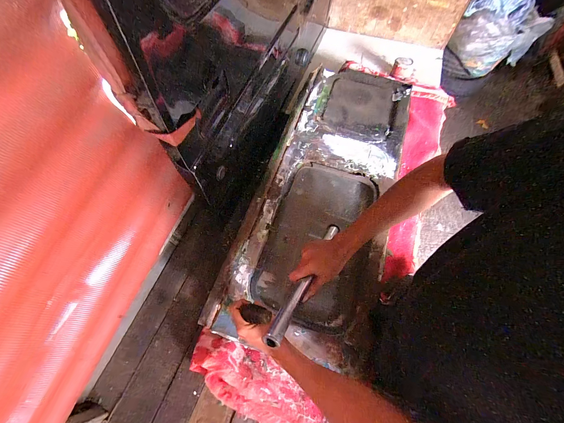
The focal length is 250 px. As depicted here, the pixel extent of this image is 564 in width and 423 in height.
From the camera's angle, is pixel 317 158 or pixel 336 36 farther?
pixel 336 36

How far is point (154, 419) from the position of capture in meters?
0.552

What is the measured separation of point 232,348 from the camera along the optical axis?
0.583 m

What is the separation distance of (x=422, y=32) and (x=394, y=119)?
0.583 meters

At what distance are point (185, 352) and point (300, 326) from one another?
0.294 meters

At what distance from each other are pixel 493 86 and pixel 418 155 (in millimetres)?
1650

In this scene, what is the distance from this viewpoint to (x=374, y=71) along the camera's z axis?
3.321ft

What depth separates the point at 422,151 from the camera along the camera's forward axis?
0.864 m

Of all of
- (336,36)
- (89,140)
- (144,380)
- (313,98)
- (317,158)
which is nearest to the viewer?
(89,140)

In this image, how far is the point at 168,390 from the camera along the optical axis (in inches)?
22.58

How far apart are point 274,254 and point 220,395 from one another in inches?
13.24

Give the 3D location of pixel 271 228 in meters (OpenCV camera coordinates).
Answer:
(-0.029, 0.047, 0.665)

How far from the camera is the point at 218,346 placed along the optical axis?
0.571m

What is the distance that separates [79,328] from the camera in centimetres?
40.4

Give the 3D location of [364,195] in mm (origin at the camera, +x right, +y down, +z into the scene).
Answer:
(246, -46, 731)

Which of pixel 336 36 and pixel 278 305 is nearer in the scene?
pixel 278 305

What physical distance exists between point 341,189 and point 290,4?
128.5 cm

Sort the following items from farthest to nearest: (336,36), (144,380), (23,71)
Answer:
(336,36) → (144,380) → (23,71)

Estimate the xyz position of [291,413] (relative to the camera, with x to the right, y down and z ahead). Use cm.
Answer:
(2.1, 44.3, 53.9)

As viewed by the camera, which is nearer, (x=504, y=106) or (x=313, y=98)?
(x=313, y=98)

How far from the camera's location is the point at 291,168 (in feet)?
2.449

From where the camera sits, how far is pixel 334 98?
889 mm

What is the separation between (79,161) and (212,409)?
0.578 m
